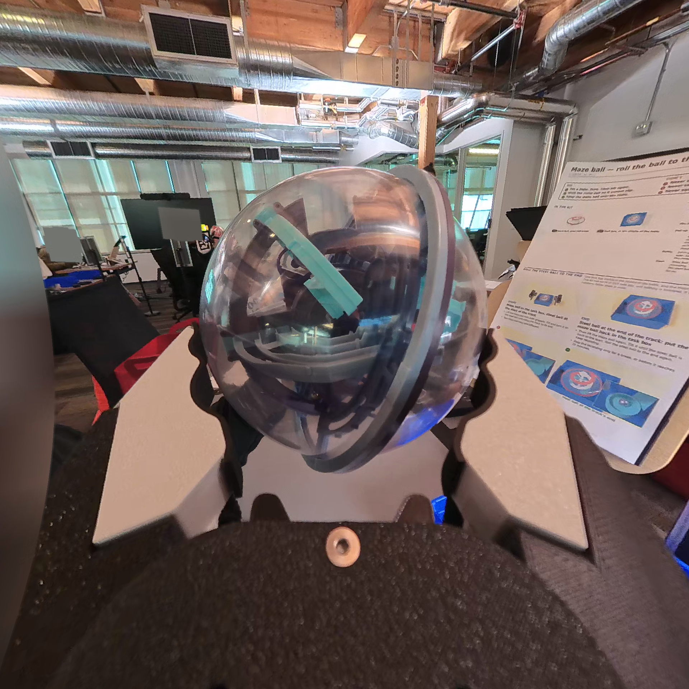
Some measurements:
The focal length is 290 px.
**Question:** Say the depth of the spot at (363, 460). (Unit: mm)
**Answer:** 114 millimeters from the camera.

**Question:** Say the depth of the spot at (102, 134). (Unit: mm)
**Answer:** 4763 millimeters from the camera.

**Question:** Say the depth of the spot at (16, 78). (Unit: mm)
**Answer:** 4012 millimeters from the camera.

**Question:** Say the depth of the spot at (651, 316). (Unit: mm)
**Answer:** 398 millimeters from the camera.

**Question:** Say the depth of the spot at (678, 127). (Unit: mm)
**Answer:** 3143 millimeters from the camera.

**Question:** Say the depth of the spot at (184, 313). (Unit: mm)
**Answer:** 3907 millimeters from the camera.

